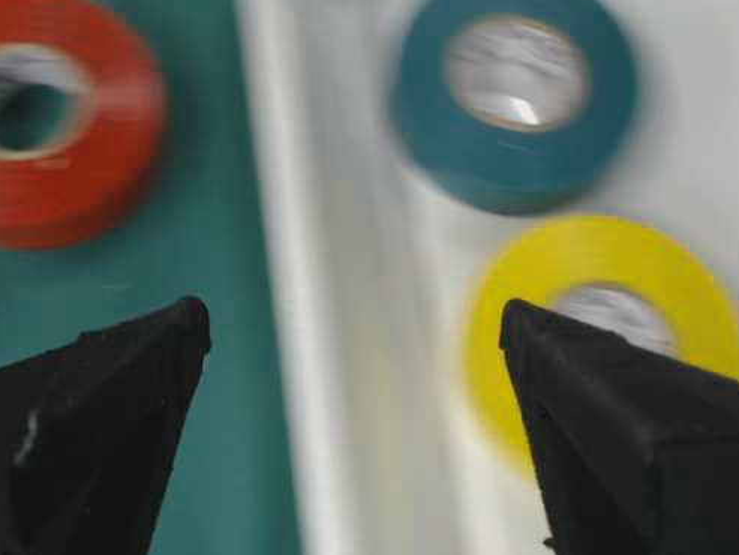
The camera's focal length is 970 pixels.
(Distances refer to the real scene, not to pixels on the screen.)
Now find how far the spot at (369, 6) is from the spot at (243, 188). -> 71 mm
From this vantage point, how far off is the spot at (369, 6)? -> 303 mm
How much further from the camera does the spot at (468, 422) appear to be than the spot at (141, 374)? -> 142 mm
Of the two, the spot at (550, 434) and the spot at (456, 204), which is closest to the camera? -> The spot at (550, 434)
